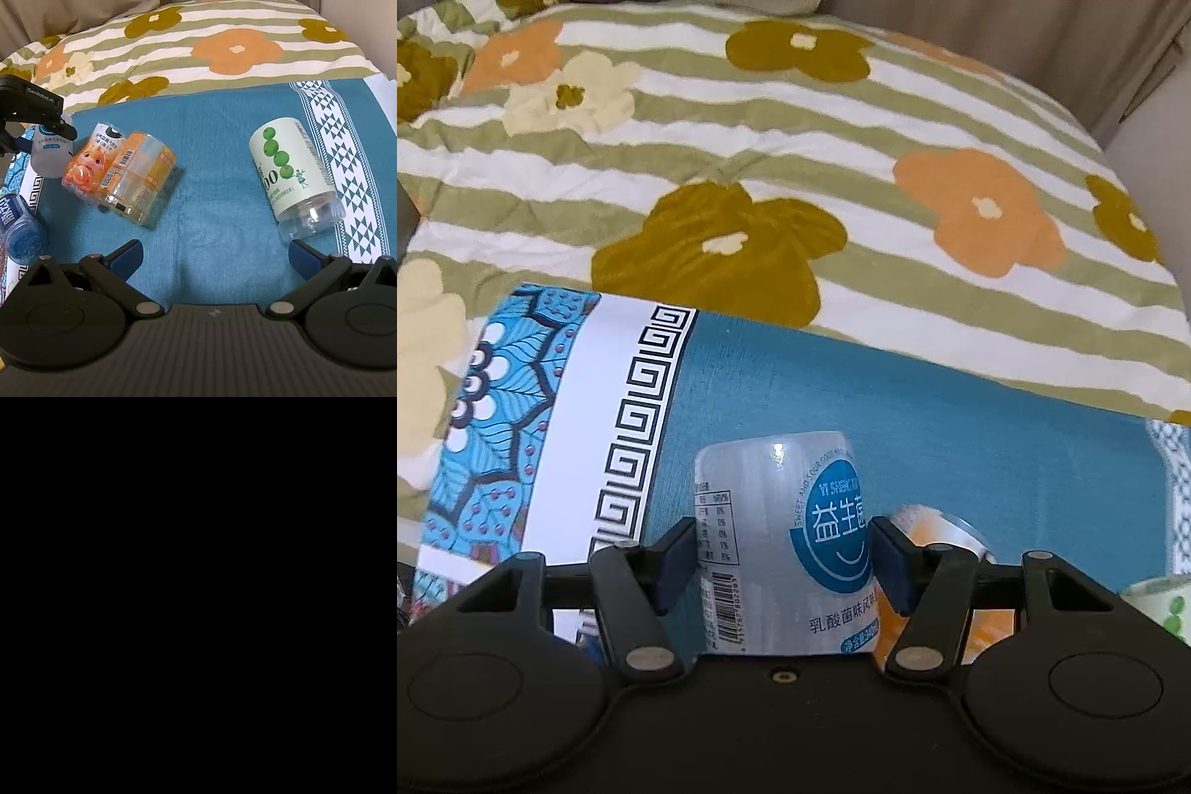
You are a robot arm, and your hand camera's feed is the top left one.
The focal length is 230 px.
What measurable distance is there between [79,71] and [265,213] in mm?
941

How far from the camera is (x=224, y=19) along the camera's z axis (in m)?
0.690

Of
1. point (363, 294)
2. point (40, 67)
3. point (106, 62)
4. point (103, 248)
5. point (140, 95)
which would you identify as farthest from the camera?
point (40, 67)

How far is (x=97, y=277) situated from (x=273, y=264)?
0.179 m

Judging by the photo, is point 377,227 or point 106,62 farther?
point 106,62

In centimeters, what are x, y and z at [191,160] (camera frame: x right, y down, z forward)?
(-0.8, -4.5, 26.8)

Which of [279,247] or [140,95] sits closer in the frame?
[279,247]

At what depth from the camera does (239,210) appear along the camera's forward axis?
0.236 metres

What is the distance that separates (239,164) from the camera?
0.256 meters

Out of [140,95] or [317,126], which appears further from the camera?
[140,95]

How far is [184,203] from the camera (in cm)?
24.8

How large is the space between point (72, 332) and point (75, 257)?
0.237 m

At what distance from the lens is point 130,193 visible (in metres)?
0.203

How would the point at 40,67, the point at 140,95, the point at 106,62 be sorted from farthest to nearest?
the point at 40,67 → the point at 106,62 → the point at 140,95

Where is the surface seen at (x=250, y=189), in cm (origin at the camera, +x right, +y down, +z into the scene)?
(5.5, -0.9, 24.2)

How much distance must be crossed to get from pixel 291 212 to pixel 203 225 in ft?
0.306

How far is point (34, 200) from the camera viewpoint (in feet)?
0.951

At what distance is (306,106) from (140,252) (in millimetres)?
284

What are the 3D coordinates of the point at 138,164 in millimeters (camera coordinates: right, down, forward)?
(-57, -32, 209)

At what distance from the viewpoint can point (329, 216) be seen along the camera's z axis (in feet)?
0.603

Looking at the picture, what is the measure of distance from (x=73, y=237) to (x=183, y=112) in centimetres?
22.2

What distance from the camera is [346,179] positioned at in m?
0.227

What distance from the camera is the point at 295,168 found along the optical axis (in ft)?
0.583
